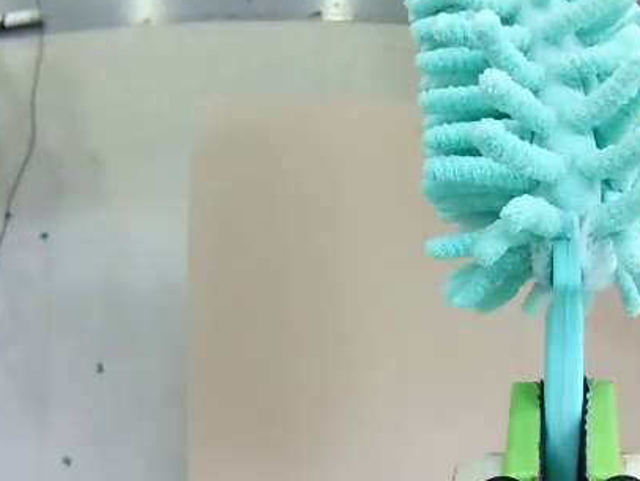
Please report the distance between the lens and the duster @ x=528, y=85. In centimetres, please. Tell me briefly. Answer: Along the camera's viewing axis, the duster @ x=528, y=85 is 14.2 cm out.
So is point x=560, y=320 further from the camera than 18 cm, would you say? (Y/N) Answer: N
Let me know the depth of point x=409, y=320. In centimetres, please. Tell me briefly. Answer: The z-distance from the camera to point x=409, y=320 is 54.0 cm.
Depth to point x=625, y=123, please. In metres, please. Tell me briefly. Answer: Seen from the camera, point x=625, y=123 lies at a depth of 0.138 m.
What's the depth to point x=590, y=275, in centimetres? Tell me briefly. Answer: From where the picture was taken, point x=590, y=275 is about 13.8 cm away.
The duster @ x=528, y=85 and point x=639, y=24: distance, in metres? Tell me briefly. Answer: The estimated distance from point x=639, y=24 to the duster @ x=528, y=85 is 0.045 m.
